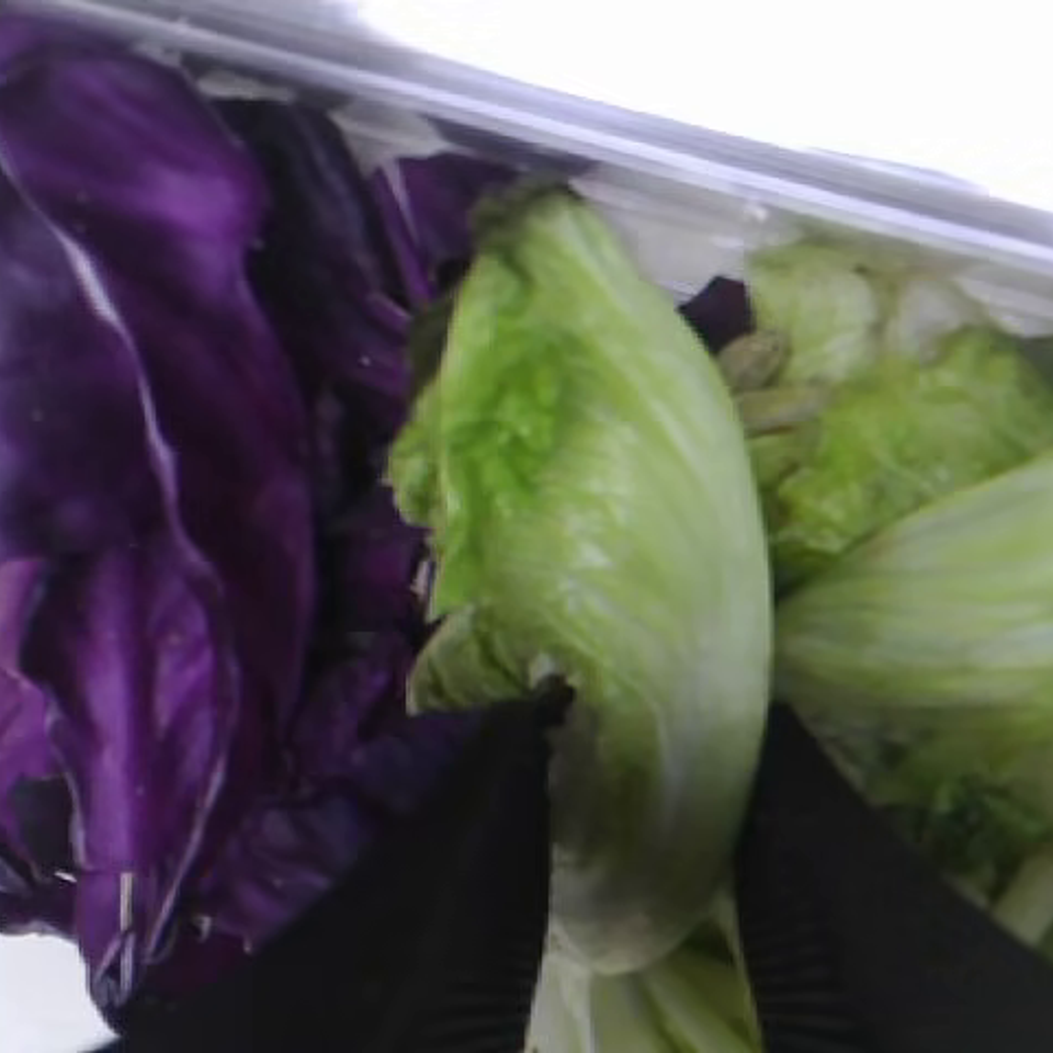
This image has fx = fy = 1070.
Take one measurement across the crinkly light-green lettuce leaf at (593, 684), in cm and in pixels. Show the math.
Real size: about 8.5 cm
Edge pixels: (551, 194), (618, 972)
Size in pixels = sqrt((618 - 551)^2 + (972 - 194)^2) = 781 px
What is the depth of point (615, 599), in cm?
10.3
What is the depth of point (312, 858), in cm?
13.5
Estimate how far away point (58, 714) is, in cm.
13.0
